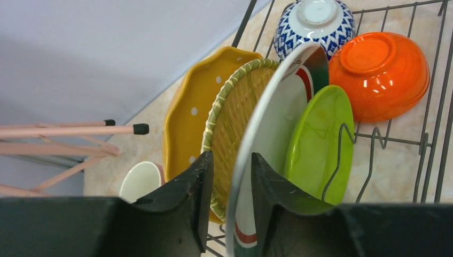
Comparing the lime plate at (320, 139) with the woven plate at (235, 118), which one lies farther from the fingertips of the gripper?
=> The lime plate.
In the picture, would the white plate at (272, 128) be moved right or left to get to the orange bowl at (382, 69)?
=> Right.
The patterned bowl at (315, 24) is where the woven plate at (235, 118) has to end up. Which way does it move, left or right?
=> Right.
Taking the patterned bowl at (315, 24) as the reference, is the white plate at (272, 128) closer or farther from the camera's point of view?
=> Closer.
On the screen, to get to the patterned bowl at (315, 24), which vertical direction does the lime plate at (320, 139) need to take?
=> Up.
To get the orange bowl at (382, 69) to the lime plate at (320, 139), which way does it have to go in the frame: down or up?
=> Down.
